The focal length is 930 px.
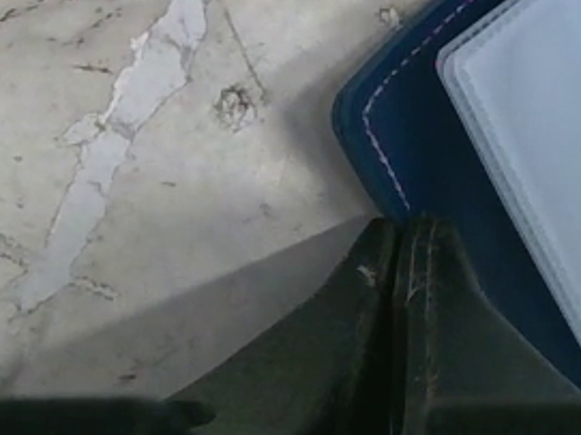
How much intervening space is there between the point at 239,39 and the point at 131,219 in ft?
0.099

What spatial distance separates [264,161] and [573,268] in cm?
5.2

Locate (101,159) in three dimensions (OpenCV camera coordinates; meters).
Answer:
(-0.026, -0.008, 0.135)

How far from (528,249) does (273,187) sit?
0.042m

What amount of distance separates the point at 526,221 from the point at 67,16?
0.073m

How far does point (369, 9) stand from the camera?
0.146 m

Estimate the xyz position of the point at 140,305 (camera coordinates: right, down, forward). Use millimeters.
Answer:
(-21, 12, 141)

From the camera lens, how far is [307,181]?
0.147m

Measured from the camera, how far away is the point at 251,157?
14.3cm

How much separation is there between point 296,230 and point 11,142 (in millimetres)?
43

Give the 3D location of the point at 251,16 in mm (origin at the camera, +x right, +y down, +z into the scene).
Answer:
(-5, -30, 139)

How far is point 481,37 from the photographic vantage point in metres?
0.135

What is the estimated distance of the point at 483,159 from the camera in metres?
0.140

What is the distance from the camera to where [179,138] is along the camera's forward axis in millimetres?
138

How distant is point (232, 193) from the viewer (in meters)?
0.143

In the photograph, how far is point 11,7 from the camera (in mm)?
127

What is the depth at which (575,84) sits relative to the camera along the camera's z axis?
14.3 cm

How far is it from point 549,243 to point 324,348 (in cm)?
6.3
